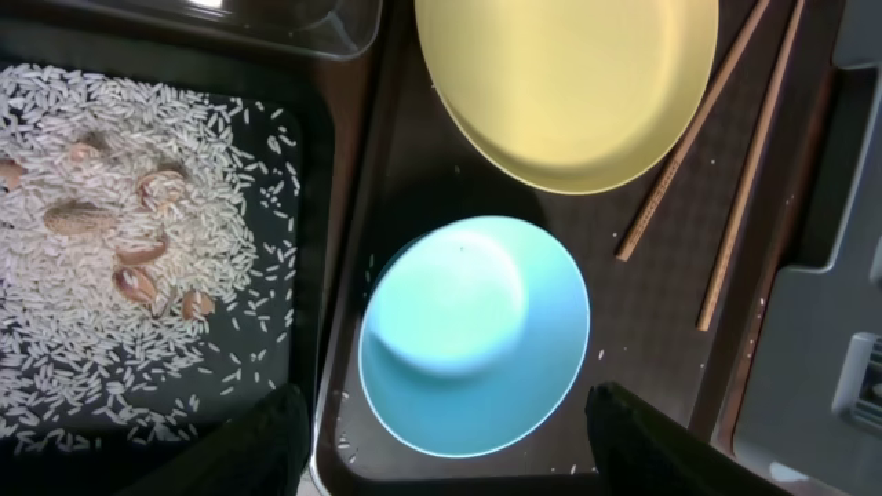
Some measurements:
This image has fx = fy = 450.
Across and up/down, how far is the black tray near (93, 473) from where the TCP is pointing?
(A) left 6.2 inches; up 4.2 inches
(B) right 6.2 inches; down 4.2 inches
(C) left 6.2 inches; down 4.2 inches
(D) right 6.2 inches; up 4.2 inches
C
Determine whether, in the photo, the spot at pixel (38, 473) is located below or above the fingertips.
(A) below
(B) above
A
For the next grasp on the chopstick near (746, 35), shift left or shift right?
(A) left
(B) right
B
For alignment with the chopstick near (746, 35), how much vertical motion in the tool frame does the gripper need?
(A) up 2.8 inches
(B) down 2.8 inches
A
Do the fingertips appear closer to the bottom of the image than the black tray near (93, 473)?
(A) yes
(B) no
B
